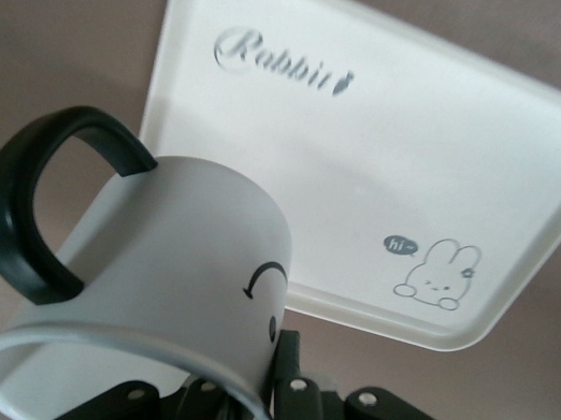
Tell me which of pixel x=317, y=148 and the cup @ x=152, y=284 is more distant from the lens.
=> pixel x=317, y=148
How far away from the viewer does pixel x=377, y=376 sit? (in millimetres) Digits only.
=> 380
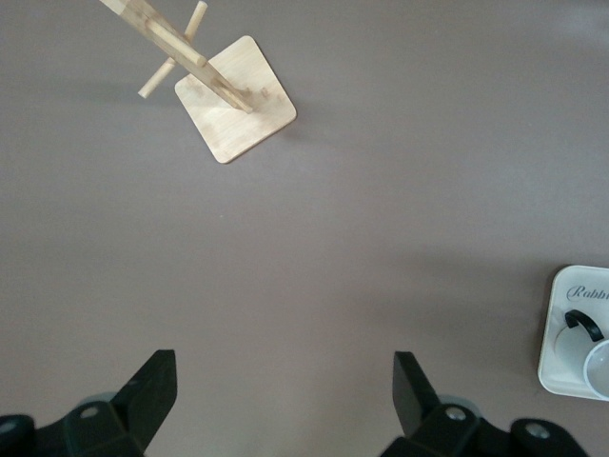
How far away from the viewer does the table @ x=285, y=390 sit? (in millimetres) Digits only.
=> 673
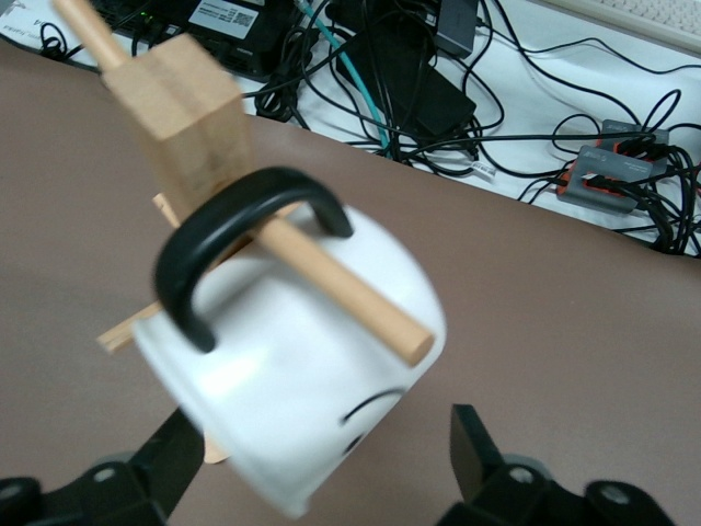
How far away from the viewer does the cup @ x=308, y=406 sit? (in millimetres) Digits only.
=> 127
